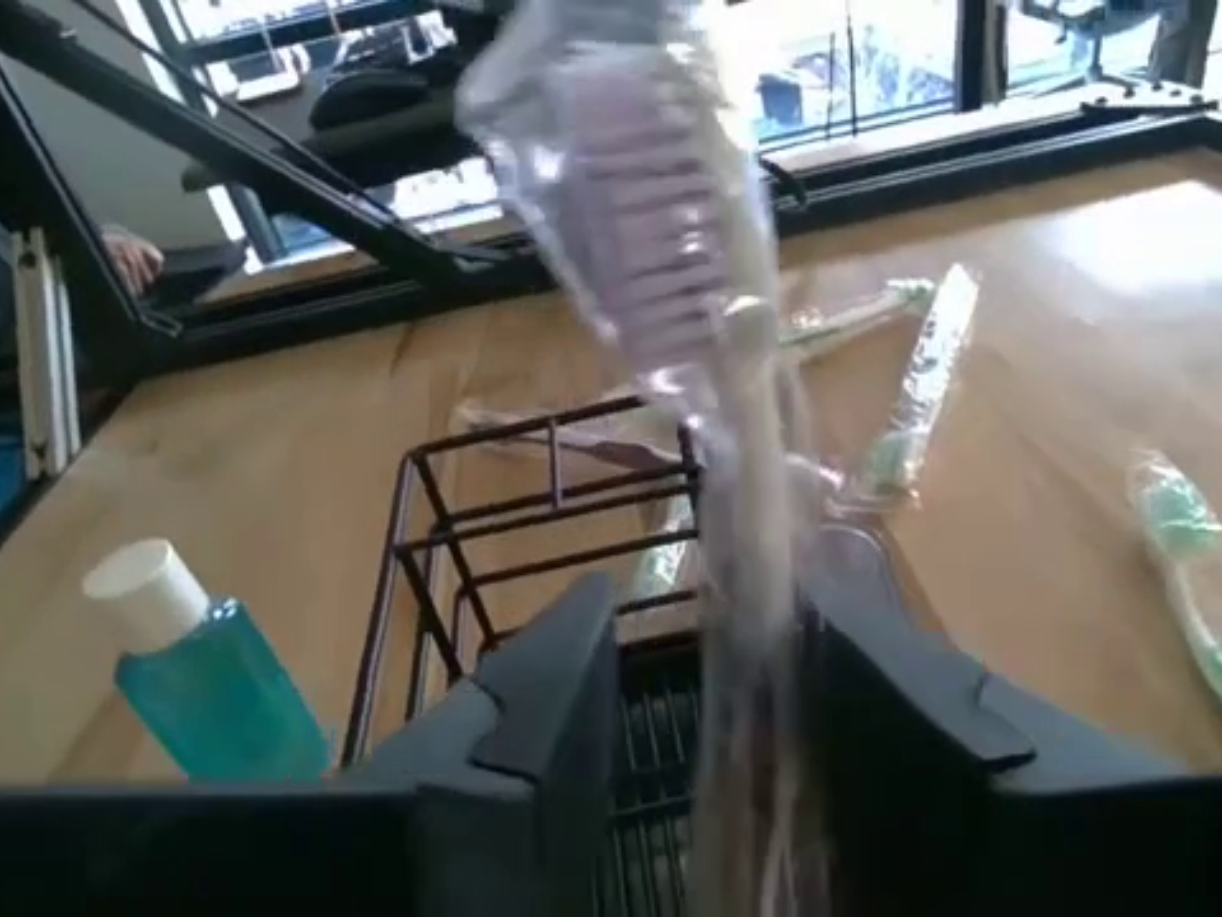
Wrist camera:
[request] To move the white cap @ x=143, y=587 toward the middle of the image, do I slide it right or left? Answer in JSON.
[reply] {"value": "right"}
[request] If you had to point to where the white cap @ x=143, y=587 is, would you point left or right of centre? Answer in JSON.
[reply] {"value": "left"}
